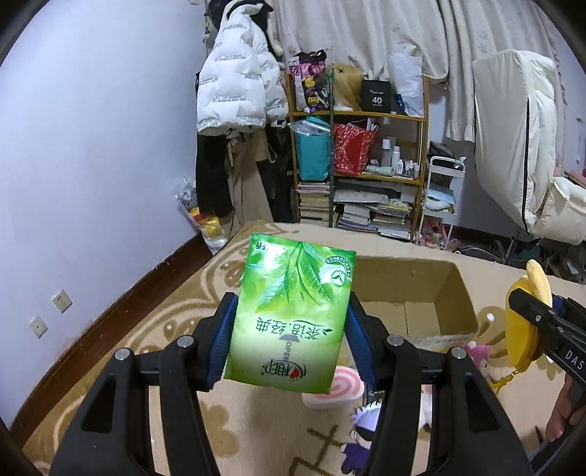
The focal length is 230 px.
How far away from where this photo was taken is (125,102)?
725mm

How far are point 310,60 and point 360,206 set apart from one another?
0.824 metres

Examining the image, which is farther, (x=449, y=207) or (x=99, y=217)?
(x=449, y=207)

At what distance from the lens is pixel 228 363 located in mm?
92

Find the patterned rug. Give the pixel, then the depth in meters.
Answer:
(154, 322), 0.400 meters

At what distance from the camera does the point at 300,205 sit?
127.8 cm

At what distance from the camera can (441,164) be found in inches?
34.15

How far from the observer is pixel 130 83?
2.319 feet

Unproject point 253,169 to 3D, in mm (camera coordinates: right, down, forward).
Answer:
(-191, -373, 1164)

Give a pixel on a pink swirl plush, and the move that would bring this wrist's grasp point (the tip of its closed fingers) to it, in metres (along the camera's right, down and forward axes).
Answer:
(336, 387), offset (0.060, 0.155, 0.109)

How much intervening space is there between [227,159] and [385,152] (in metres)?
0.829

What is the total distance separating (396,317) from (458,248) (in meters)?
1.154

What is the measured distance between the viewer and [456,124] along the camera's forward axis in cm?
83.2

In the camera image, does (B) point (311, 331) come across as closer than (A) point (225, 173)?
Yes

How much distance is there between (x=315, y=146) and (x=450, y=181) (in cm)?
83.7

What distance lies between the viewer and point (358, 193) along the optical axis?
1.193 m

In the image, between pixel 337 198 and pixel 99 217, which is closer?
pixel 99 217

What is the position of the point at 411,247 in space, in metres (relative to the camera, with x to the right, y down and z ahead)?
(0.336, 0.024, 0.558)

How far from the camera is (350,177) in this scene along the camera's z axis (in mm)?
1163
